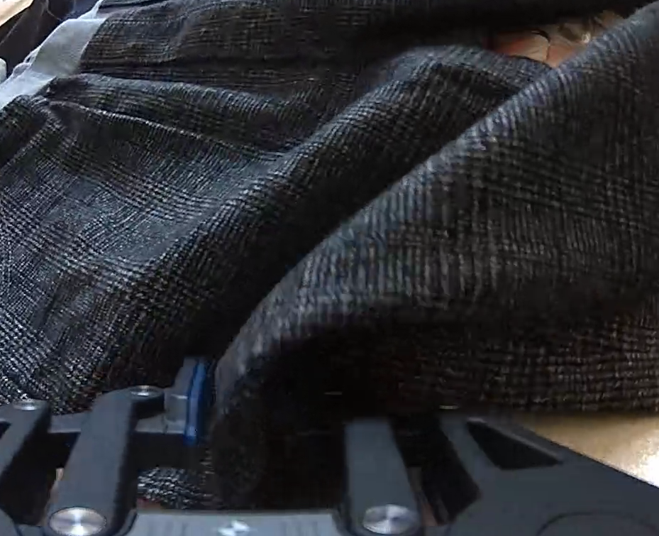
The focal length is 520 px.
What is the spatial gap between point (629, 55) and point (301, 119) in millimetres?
103

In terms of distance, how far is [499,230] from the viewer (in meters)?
0.103

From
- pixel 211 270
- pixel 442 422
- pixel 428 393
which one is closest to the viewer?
pixel 442 422

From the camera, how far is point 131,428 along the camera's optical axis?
79 millimetres

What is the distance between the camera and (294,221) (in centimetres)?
13.2

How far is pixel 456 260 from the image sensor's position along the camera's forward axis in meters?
0.100

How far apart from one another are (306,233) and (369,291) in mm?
40

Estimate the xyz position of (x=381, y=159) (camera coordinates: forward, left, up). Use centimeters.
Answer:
(13.3, -1.4, 2.7)

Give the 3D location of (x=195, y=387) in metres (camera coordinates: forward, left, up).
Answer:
(0.103, 0.027, -0.025)

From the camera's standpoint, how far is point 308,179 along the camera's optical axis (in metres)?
0.130

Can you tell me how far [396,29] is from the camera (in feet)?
0.561

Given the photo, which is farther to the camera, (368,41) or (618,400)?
(368,41)

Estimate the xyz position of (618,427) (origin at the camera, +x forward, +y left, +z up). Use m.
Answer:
(0.120, -0.078, -0.042)

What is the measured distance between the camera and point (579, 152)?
10.6cm

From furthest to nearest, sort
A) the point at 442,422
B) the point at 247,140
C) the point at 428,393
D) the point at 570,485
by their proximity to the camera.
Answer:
the point at 247,140 > the point at 428,393 > the point at 442,422 > the point at 570,485

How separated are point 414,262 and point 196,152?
0.317ft

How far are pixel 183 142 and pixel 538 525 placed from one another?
0.154 metres

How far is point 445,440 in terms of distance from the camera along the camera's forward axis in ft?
0.265

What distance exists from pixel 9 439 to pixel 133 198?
0.107m

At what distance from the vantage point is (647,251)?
0.120m

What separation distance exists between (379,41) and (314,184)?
0.075 meters

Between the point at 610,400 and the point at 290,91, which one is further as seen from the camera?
the point at 290,91

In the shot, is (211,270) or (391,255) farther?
(211,270)
